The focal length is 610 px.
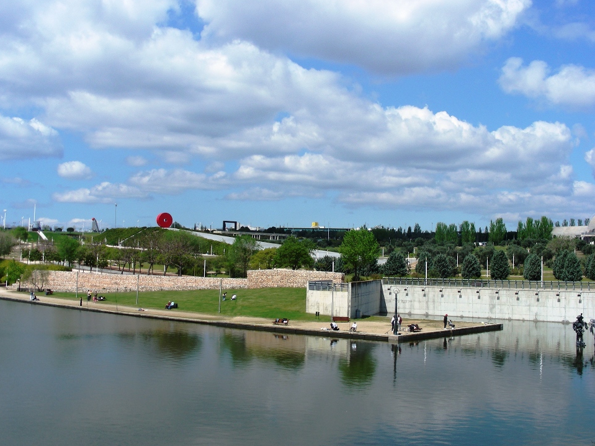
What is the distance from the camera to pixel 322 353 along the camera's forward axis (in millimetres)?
41443

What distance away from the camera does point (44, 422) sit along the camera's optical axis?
83.7 feet

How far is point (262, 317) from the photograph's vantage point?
187ft

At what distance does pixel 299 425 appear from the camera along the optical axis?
25.4m

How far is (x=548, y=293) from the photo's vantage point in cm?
6008

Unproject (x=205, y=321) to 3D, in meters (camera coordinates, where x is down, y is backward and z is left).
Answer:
(8.93, -55.11, 8.41)

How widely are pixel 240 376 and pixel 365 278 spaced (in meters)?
47.2

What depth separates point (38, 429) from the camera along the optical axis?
2465cm

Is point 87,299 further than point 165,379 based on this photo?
Yes

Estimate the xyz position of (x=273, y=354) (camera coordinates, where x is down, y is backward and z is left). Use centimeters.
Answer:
(881, -4057, 158)

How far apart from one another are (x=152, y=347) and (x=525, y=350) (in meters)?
26.9

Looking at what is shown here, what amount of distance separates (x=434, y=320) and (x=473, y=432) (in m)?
38.4

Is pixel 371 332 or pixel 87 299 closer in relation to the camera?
pixel 371 332

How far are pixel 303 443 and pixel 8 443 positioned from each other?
1130 cm

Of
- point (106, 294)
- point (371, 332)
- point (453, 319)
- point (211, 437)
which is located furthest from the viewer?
point (106, 294)

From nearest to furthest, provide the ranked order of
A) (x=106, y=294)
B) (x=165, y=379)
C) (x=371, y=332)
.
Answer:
(x=165, y=379)
(x=371, y=332)
(x=106, y=294)

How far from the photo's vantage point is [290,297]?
210 ft

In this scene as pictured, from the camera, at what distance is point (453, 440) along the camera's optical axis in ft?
79.8

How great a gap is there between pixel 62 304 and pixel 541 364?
171ft

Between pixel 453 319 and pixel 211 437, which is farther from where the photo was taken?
pixel 453 319

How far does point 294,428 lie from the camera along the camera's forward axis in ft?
82.1

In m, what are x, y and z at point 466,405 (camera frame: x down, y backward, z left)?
(8.81, -29.28, -8.15)

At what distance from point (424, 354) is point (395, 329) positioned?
6.14 meters
